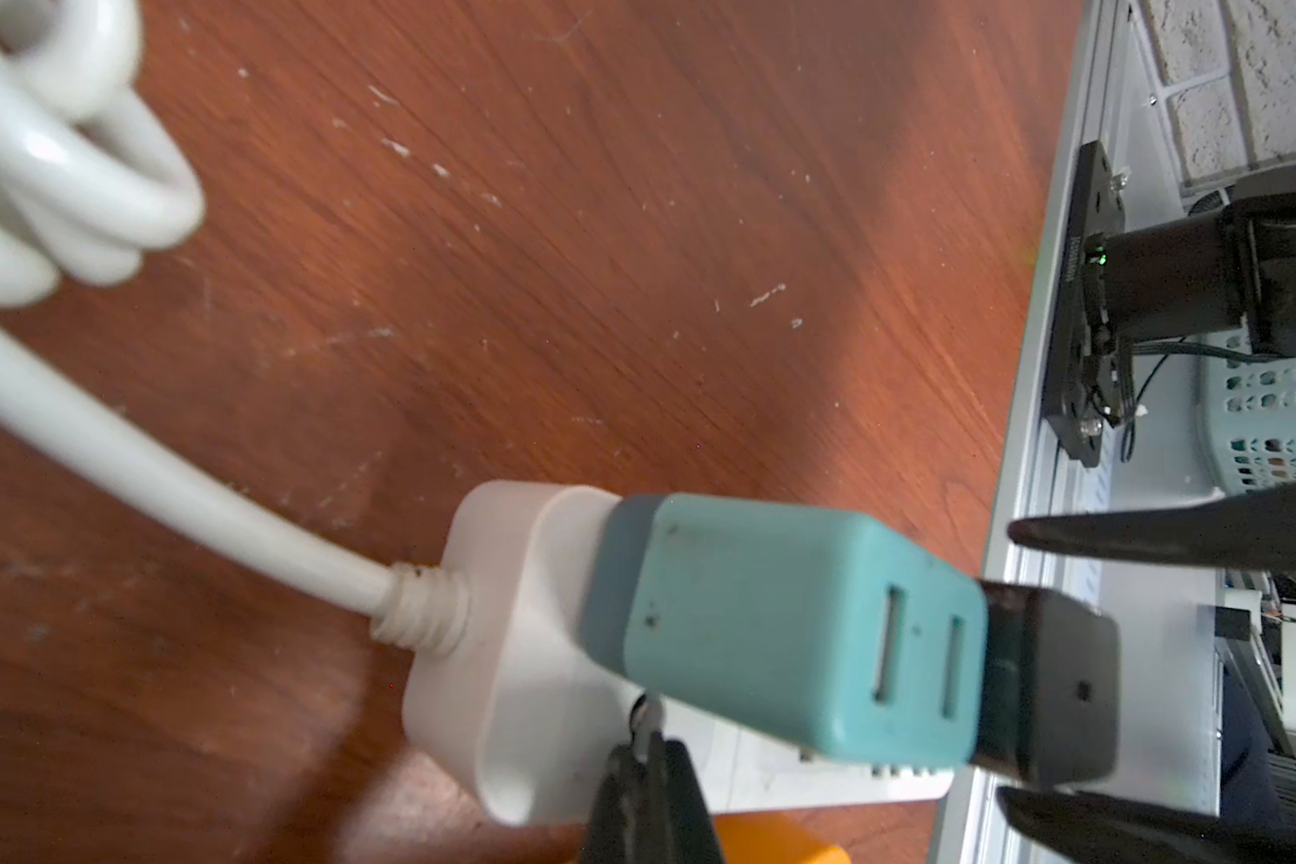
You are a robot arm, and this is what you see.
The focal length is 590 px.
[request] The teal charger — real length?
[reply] 6cm
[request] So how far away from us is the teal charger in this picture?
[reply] 7cm
